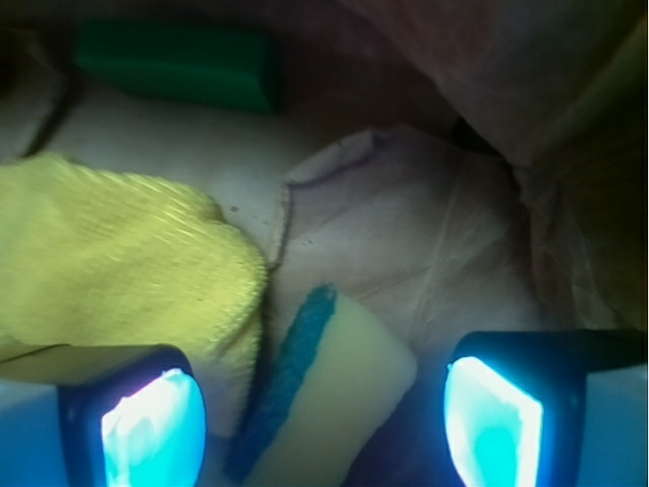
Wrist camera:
**What distance separates the point at (406, 378) from the camera (m)?**
About 0.077 m

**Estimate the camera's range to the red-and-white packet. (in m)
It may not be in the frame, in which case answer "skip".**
skip

**Estimate the distance between the camera and the point at (333, 38). (in m)**
About 0.110 m

**How far from the camera would you say the yellow cloth at (113, 264) is (m)? It may not be in the frame, in which case answer "skip".**
About 0.079 m

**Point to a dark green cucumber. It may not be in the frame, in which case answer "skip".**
skip

**How far into the scene is the slim green block, counting from the camera (m)? It may not be in the frame, in which case answer "skip".**
About 0.094 m

